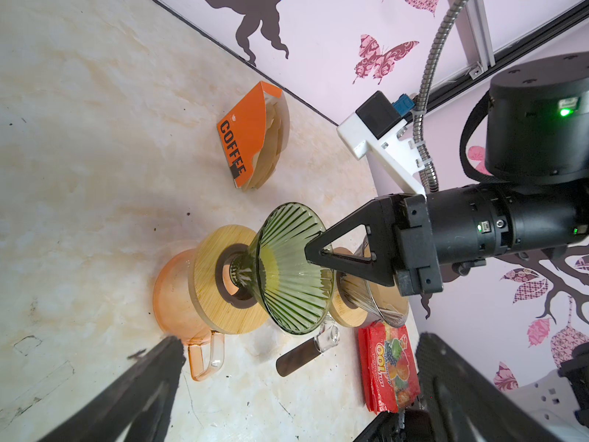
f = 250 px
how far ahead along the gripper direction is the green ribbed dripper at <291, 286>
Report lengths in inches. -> Approx. 4.5 in.
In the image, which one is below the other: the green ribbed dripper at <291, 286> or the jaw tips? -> The jaw tips.
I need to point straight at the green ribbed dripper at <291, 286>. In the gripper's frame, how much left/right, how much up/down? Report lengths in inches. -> Left 0.2 in, down 2.9 in.
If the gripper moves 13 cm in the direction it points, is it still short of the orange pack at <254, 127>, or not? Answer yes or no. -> Yes.
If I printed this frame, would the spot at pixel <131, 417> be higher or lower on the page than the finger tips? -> Lower.
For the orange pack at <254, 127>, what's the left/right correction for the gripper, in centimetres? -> Left 6.1 cm.
